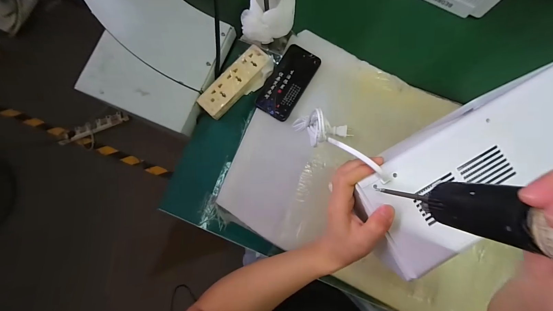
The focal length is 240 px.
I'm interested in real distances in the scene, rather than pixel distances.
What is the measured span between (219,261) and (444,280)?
1.849 feet

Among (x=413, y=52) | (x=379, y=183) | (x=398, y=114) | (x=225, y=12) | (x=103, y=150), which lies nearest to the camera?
(x=379, y=183)

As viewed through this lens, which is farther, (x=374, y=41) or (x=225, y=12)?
(x=374, y=41)

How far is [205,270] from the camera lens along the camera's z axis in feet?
2.340

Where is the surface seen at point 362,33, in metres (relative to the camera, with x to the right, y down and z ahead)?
(0.258, -0.367, 0.733)

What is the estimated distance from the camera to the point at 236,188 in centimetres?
48.4

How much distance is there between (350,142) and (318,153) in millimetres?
69

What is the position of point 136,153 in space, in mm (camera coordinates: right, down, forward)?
(-748, -10, 1300)

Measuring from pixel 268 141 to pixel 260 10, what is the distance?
0.228 m

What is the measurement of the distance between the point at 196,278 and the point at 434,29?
3.144 feet

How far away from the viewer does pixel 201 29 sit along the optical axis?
639 millimetres

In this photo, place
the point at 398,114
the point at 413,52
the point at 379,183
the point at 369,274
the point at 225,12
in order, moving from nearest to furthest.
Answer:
the point at 379,183 < the point at 369,274 < the point at 398,114 < the point at 225,12 < the point at 413,52

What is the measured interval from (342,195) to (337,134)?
20.8cm

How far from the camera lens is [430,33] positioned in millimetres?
666

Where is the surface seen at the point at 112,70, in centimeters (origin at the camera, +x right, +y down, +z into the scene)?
(-33.2, -17.3, 49.2)

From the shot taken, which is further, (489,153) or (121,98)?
(121,98)

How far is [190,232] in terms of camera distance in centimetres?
69.8

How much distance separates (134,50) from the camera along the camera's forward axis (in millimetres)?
517

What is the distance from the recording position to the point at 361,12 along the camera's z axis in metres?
0.709

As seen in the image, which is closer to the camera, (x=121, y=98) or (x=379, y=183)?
(x=379, y=183)

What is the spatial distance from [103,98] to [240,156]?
0.966ft

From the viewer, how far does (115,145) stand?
4.308ft

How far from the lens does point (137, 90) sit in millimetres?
493
